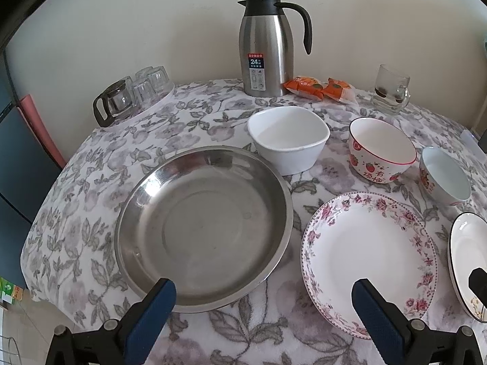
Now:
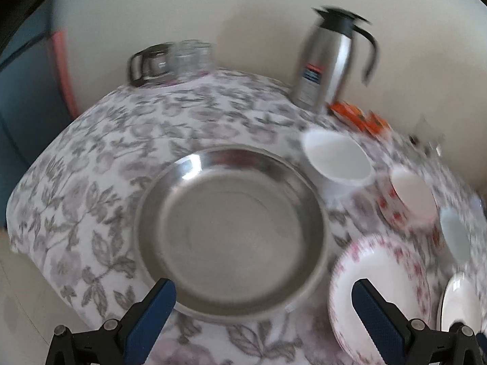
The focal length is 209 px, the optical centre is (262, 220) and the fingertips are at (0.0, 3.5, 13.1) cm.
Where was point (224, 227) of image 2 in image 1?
[194, 225]
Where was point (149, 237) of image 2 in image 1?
[131, 252]
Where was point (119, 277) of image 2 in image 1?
[116, 292]
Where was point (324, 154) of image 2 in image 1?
[273, 130]
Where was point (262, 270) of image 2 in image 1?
[235, 255]
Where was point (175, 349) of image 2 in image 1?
[168, 347]
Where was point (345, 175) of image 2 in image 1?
[300, 144]
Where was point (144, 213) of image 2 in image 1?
[124, 232]
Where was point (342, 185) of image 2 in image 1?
[301, 154]
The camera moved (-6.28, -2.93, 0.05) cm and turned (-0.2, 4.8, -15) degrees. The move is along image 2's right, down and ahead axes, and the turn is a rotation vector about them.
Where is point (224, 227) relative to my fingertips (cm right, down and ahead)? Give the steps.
Same point in image 1: (194, 225)
Lens distortion: small
With the camera's turn undone = (194, 225) rotated by (0.2, -4.8, 15) degrees = (175, 204)
Parallax in x = 175 − 224 = -49 px
Pixels from centre = 175 − 262 = -87 px
Depth = (focal length × move right − pixels from centre × move ahead) / parallax = (209 × (-6.28) − (-87) × 0.05) / (-49) = (-1312.52 − (-4.35)) / (-49) = -1308.17 / (-49) = 26.7 cm
Right of the camera = (x − centre x) × depth / focal length = (224 − 262) × 26.7 / 209 = -4.9 cm
Down from the camera = (y − centre y) × depth / focal length = (227 − 220) × 26.7 / 209 = 0.9 cm
Offset = (right, down, depth) − fingertips = (-4.9, 0.9, 26.7) − (0.0, 3.5, 13.1) = (-4.9, -2.6, 13.6) cm
Is that point where the fingertips would close? no
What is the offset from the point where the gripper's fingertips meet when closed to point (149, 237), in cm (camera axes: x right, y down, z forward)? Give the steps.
Same point in image 1: (131, 252)
Lens distortion: too large to triangulate
Depth ≈ 22.3 cm
Right of the camera ≈ -13.5 cm
Down from the camera ≈ 2.0 cm
Offset = (right, down, depth) − fingertips = (-13.5, 2.0, 22.3) − (0.0, 3.5, 13.1) = (-13.5, -1.5, 9.2) cm
Is that point where the fingertips would close? no
